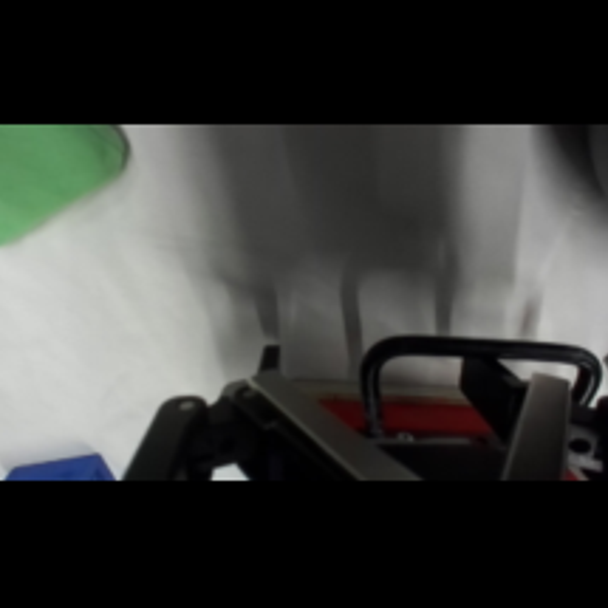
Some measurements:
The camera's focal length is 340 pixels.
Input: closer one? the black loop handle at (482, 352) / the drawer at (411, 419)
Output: black loop handle
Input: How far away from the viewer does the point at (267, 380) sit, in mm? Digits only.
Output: 107
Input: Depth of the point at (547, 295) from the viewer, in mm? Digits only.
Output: 182
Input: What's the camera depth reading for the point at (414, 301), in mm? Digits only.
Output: 178
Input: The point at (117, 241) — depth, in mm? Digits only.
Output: 155
